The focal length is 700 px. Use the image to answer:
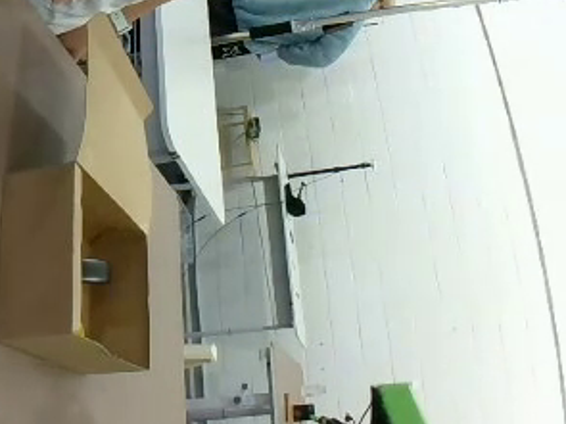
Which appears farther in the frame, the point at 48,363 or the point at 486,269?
the point at 486,269

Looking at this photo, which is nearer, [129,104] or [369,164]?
[129,104]

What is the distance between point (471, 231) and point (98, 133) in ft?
12.711

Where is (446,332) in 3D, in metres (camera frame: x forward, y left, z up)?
(4.164, -1.013, -0.730)

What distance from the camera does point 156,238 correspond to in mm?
1222

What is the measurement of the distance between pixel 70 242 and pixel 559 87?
4475 millimetres

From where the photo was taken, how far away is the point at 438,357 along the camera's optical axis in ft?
13.525

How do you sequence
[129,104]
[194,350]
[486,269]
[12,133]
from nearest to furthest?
[12,133], [129,104], [194,350], [486,269]

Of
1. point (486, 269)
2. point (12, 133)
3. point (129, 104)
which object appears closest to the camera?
point (12, 133)

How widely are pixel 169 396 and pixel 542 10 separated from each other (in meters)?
4.398

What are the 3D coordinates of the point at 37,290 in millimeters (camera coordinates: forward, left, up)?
(639, 235, -77)

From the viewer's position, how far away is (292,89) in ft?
15.873

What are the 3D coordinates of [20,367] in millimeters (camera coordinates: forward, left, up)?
(668, 268, -162)

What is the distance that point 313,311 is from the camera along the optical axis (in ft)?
14.065

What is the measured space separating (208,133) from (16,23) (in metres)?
1.102

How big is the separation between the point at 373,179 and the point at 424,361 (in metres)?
1.222

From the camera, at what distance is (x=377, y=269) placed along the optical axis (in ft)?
14.248

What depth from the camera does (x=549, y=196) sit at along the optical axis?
170.02 inches

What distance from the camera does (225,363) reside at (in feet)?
13.380

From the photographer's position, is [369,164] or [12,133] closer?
[12,133]

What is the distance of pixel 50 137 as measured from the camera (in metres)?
0.824

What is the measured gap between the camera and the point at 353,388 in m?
4.106

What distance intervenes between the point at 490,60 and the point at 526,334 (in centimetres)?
187.1
